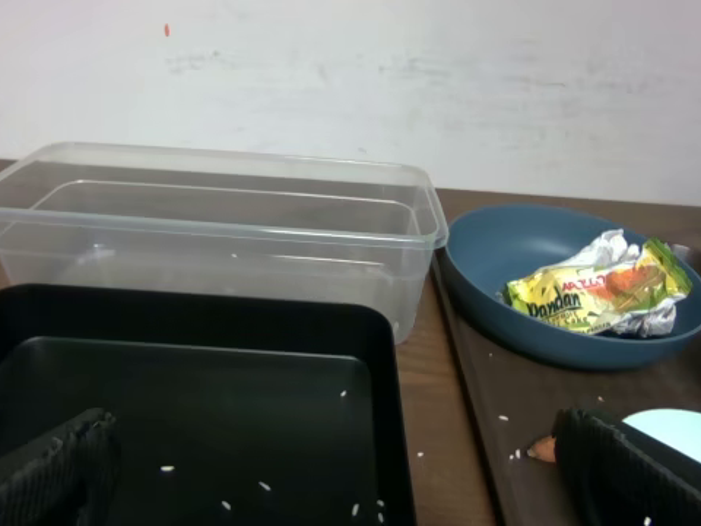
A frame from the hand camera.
need to line the fingers up with the dark blue bowl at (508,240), which way, left or right?
right
How far must I push the gripper forward so the fingertips line up with the dark blue bowl (cm)?
around 35.4 centimeters
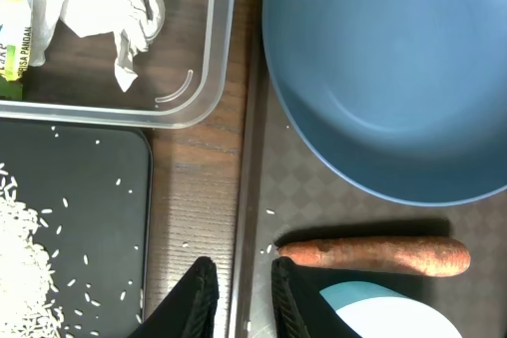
need to line the fingers up with the carrot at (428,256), which way, left or right?
right
How far must I push the gripper forward so the fingertips line up with the dark blue bowl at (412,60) (cm)?
around 16.0 centimeters
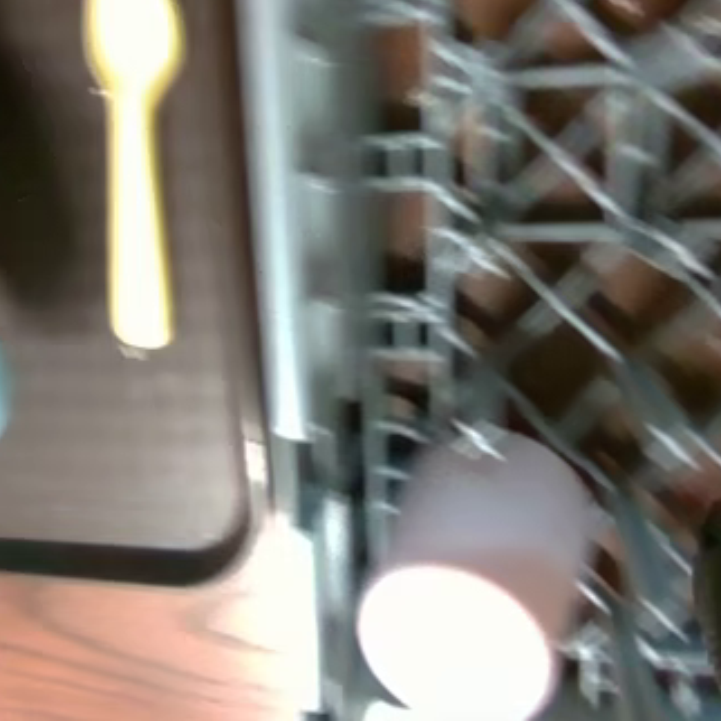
need to line the fingers up with the spoon, which way, left or right?
left
How far must I push the gripper forward so the fingertips line up with the spoon (cm)?
around 24.3 centimeters
